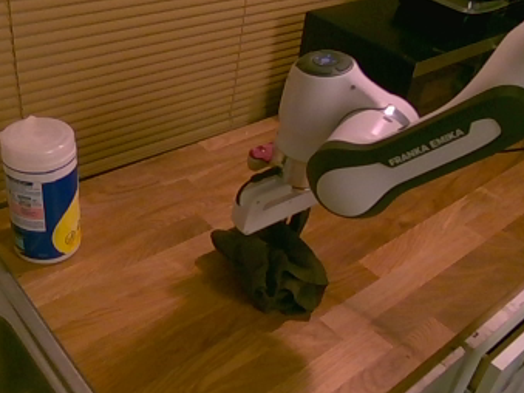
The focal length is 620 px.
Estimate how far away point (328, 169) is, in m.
0.679
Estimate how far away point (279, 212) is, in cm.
87.4
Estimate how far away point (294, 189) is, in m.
0.850
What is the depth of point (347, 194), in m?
0.676
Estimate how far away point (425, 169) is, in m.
0.633
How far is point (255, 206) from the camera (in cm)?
83.0
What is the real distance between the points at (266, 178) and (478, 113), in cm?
31.2
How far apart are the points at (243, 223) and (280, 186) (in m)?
0.072
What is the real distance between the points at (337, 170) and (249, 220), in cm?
20.3
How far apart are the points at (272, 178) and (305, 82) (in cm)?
15.7
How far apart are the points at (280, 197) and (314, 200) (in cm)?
7.6
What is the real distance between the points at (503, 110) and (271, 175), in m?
0.324
